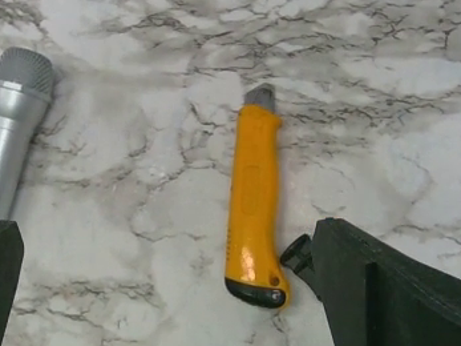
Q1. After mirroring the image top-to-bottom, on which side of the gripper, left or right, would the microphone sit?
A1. Left.

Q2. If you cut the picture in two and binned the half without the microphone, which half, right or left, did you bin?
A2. Right.

